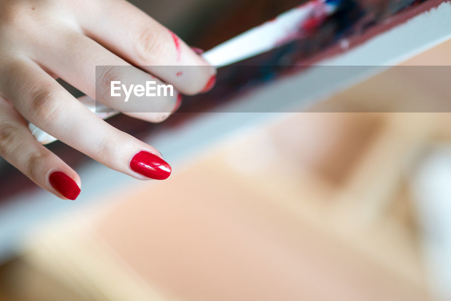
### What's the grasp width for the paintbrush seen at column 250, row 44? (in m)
0.011 m

